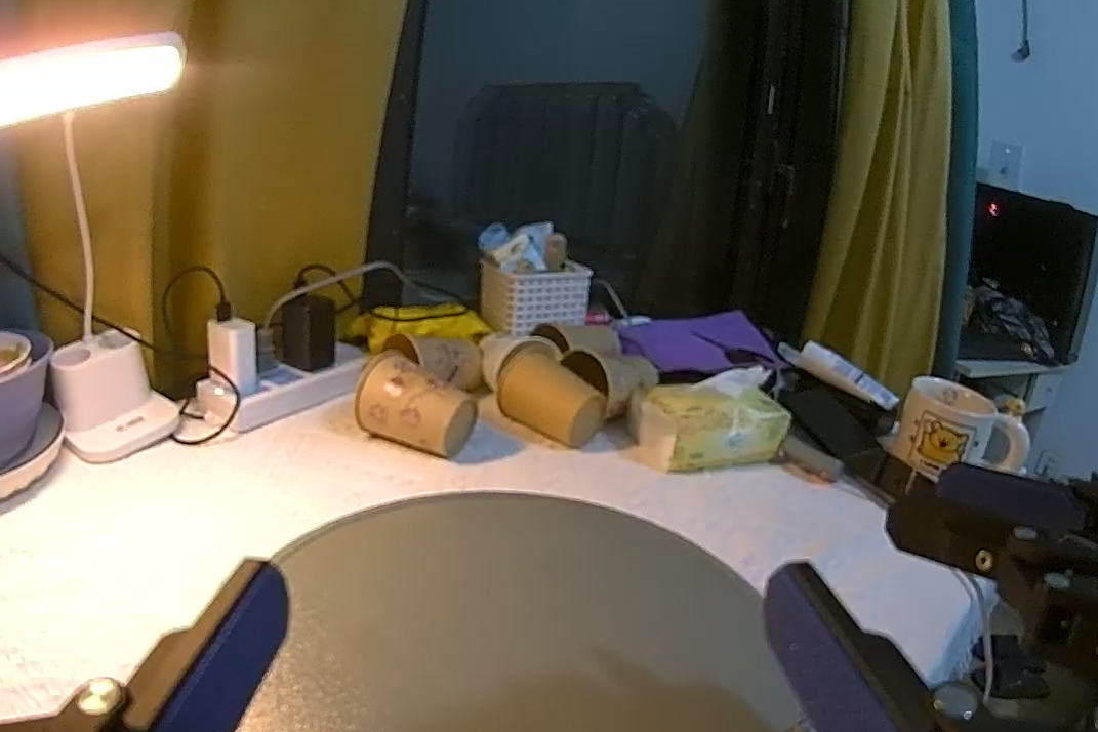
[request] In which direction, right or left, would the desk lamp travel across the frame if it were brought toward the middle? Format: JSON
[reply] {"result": "right"}
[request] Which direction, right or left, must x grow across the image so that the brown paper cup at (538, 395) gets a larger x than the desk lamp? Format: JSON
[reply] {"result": "right"}
